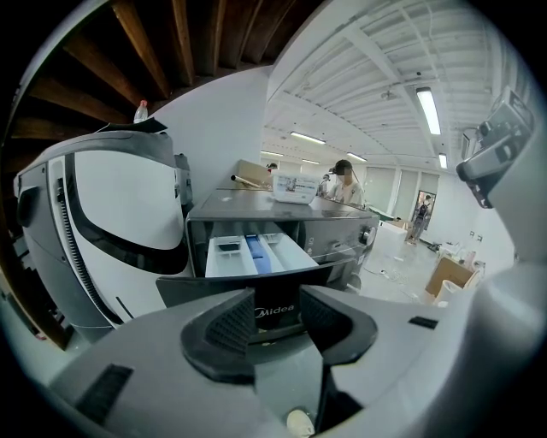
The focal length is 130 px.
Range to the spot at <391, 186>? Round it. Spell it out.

four hundred twelve centimetres

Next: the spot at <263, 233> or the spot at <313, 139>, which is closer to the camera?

the spot at <263, 233>

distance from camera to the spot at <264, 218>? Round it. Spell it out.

twenty-three centimetres

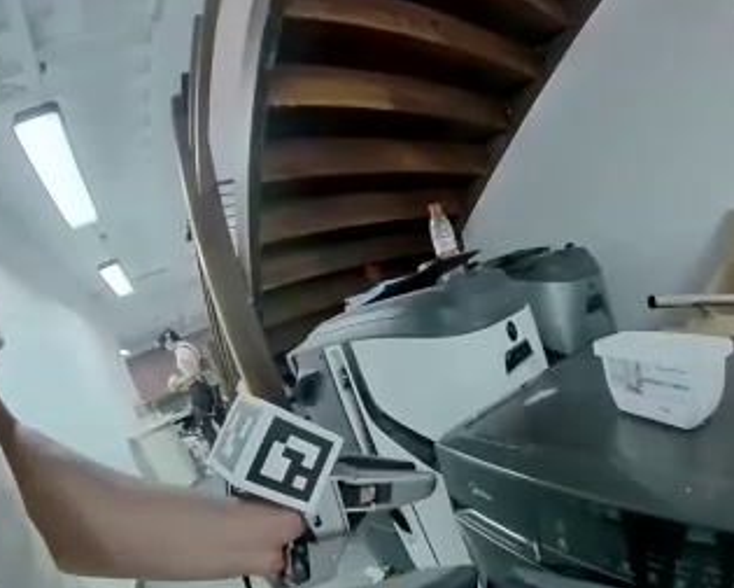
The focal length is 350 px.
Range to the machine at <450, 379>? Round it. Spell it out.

seventy-one centimetres

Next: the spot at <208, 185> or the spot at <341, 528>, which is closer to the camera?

the spot at <341, 528>

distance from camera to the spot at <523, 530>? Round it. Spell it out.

thirty-two centimetres

